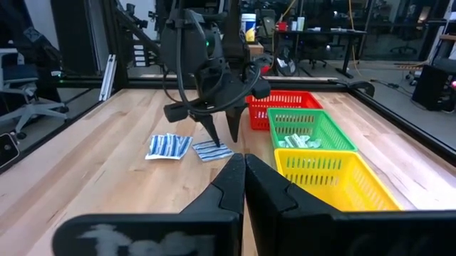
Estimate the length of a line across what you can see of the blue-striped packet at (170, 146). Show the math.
Actual span ≈ 7.1 cm
Edges: (149, 146), (189, 146)
Span in the image = 189 − 149 = 40 px
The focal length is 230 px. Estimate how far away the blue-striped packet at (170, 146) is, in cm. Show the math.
Depth = focal length × actual span / span in the image = 230 × 7.1 / 40 = 40.8 cm
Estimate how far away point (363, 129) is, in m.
0.501
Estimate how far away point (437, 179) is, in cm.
34.9
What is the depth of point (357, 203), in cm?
28.7
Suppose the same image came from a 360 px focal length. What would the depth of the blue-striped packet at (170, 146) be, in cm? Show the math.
Depth = focal length × actual span / span in the image = 360 × 7.1 / 40 = 63.9 cm
